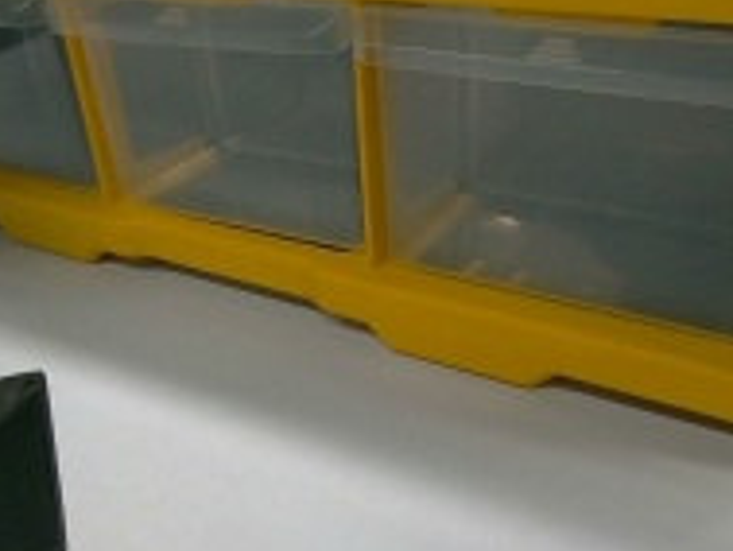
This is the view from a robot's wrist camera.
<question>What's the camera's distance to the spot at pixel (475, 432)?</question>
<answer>Somewhere near 236 mm.</answer>
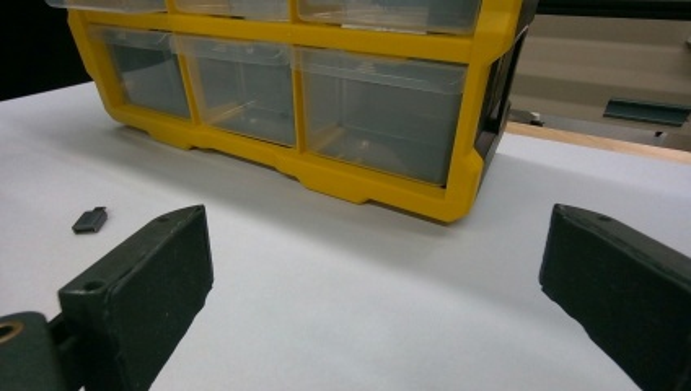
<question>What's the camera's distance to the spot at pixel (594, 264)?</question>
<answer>Somewhere near 79 mm.</answer>
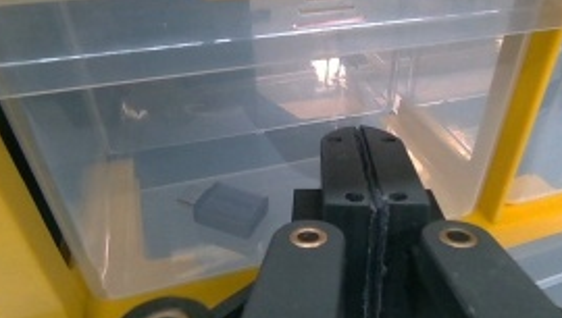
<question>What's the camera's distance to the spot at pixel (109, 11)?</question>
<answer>Somewhere near 72 mm.</answer>
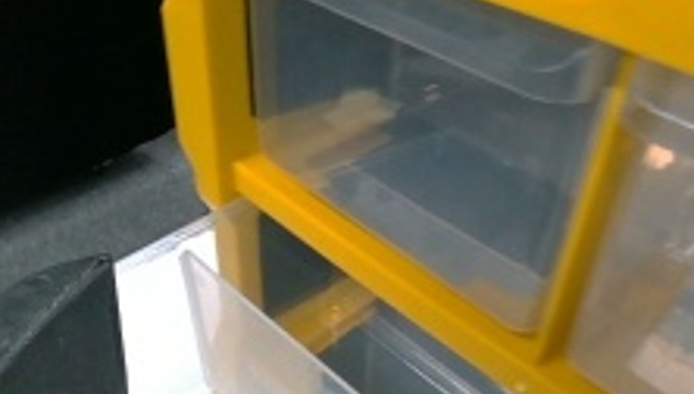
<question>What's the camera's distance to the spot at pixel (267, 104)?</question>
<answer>Somewhere near 213 mm.</answer>
